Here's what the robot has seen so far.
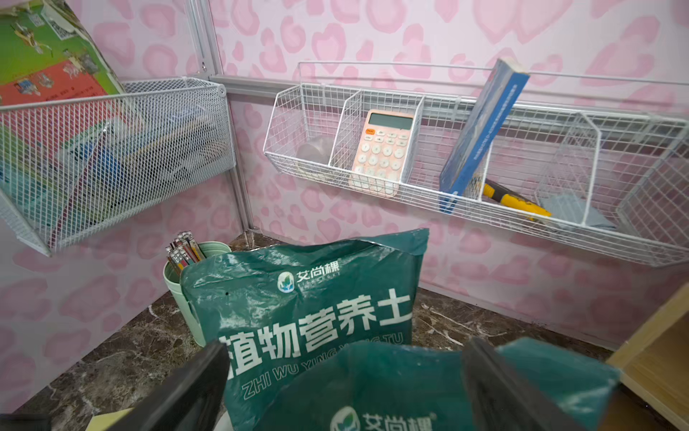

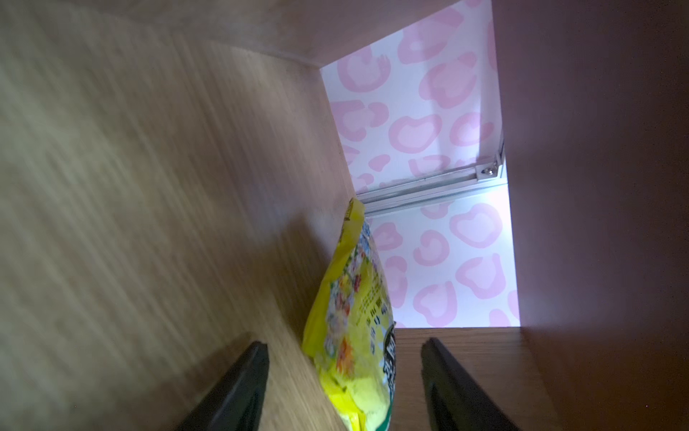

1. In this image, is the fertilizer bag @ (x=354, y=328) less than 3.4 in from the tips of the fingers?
Yes.
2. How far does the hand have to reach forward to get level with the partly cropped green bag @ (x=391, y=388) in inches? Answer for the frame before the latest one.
0.6 in.
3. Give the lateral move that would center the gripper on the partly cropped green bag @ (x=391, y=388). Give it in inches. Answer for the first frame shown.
1.0 in right.
